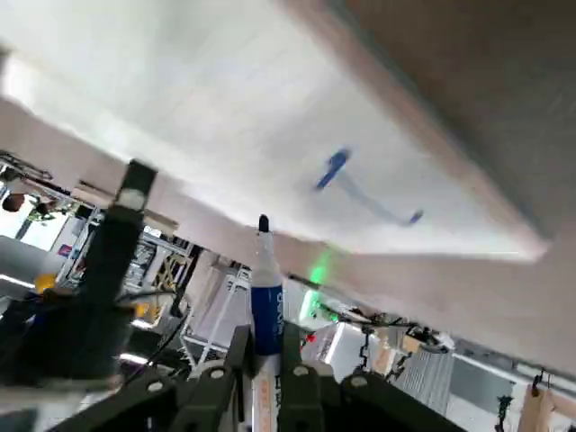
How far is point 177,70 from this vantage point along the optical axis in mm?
114

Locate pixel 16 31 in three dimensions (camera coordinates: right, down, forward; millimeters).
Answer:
(-105, -72, 134)

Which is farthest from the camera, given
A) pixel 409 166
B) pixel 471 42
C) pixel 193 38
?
pixel 409 166

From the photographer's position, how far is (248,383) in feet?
0.427

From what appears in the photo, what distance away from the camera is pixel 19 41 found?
0.143 m

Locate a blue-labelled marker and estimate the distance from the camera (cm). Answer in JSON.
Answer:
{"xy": [267, 310], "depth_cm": 14.0}

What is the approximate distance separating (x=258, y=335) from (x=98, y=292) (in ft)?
0.525

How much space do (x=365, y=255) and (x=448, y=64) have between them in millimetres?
254

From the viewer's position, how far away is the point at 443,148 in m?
0.106

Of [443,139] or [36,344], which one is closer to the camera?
[443,139]

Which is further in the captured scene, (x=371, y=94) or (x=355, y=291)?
(x=355, y=291)

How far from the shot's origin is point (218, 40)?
0.305 feet

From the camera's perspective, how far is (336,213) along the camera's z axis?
19.0 centimetres

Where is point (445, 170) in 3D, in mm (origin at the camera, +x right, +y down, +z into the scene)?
(50, -15, 112)

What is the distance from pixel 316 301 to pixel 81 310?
68.5 cm

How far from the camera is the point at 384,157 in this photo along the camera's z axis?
117mm

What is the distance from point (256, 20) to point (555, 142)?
0.276ft

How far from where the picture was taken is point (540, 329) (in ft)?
1.074
